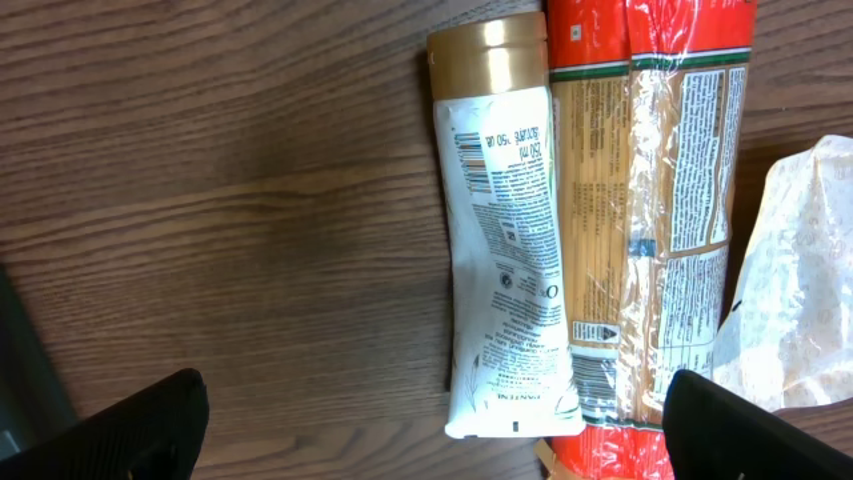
the red-topped packet from gripper fingertips:
15.1 centimetres.
